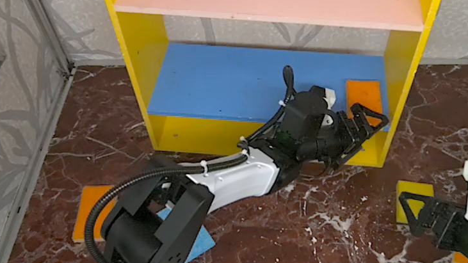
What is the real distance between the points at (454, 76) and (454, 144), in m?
0.22
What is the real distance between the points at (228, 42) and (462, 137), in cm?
62.1
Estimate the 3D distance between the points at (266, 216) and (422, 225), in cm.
35.9
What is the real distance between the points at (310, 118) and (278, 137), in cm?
6.7
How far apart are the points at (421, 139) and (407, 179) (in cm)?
12.0
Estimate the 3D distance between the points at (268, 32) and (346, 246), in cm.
56.7
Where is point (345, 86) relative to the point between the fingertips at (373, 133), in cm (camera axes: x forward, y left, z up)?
8.7, 4.0, 9.3
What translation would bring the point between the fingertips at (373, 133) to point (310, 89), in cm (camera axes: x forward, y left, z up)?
0.7, 12.1, 8.5
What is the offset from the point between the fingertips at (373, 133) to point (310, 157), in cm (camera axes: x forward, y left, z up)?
-10.1, 13.0, -3.5
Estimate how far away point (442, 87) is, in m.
1.20
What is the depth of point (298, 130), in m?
0.74
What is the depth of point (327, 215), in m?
0.97
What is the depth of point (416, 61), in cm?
78.4
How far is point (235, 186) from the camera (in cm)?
62.9
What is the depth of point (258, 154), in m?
0.71
